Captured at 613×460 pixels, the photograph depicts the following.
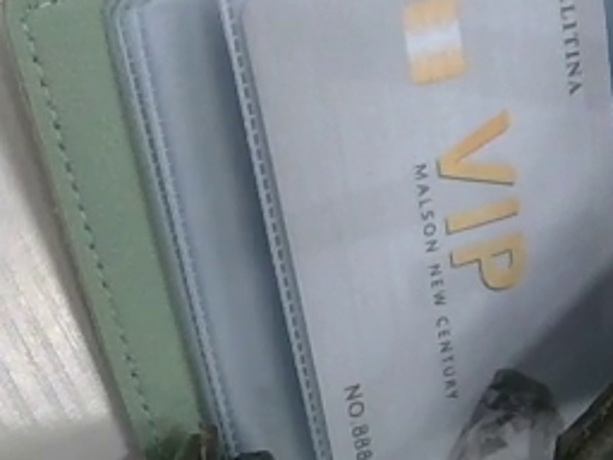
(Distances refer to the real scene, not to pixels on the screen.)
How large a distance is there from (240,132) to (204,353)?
3.3cm

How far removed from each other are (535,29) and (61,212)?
7.3 cm

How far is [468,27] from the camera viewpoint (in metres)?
0.137

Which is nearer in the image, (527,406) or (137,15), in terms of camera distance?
(137,15)

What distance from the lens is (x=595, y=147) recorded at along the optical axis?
0.149 meters

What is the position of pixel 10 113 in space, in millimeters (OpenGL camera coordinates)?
(-41, 16, -132)

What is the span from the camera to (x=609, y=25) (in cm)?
15.5

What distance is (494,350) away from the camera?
149 mm

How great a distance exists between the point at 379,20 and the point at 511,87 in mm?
23

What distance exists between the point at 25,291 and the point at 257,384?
3.7 cm

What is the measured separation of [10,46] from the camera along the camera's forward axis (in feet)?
0.418

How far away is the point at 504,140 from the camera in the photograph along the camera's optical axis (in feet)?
0.466

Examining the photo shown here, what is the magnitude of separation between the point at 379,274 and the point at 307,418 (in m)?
0.025

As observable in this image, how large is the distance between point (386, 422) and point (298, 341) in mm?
21

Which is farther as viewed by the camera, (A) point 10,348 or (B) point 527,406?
(B) point 527,406

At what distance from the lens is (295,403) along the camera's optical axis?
5.66 inches

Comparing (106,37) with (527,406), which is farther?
(527,406)

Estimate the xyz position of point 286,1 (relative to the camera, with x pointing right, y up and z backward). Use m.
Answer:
(-0.003, 0.029, -0.127)

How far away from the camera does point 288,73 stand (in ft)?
0.426

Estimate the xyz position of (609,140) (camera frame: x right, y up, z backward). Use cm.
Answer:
(4.7, 1.4, -15.0)

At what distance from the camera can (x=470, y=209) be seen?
0.142 meters
